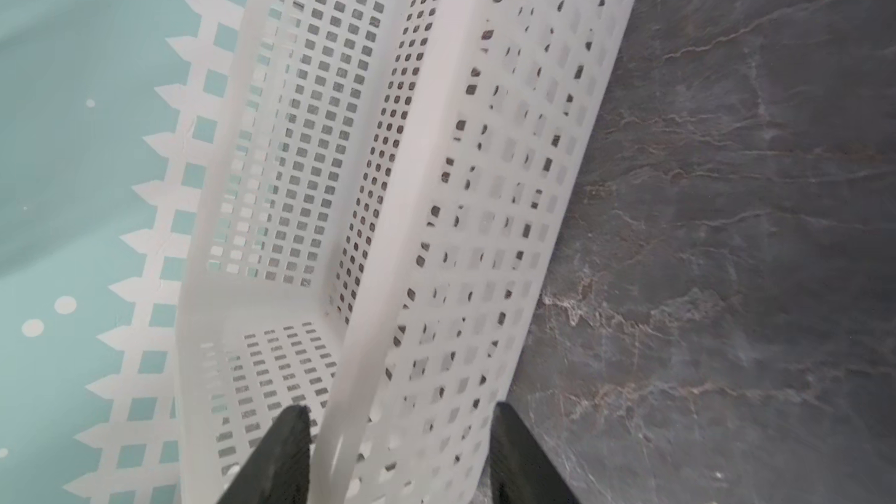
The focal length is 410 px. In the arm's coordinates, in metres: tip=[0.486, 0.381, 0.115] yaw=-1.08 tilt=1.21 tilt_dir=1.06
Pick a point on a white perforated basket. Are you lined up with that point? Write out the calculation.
White perforated basket: pixel (399, 270)
Spot straight below the gripper: (394, 433)
Gap right in the image ≈ 0.018 m
Gap up in the image ≈ 0.030 m
Image right, in the arm's axes = (cos(yaw), sin(yaw)) = (cos(-1.08), sin(-1.08)) = (0.471, -0.882)
Image up, in the arm's axes = (-sin(yaw), cos(yaw)) = (0.882, 0.471)
Move = gap right × image right + gap up × image up = 0.018 × (0.471, -0.882) + 0.030 × (0.882, 0.471) = (0.035, -0.002) m
Goal = tip + move = (0.486, 0.381) + (0.035, -0.002) = (0.521, 0.379) m
Distance to move = √(0.035² + (-0.002)²) = 0.035 m
Lined up (within 0.02 m)? 0.035 ≥ 0.02, so no
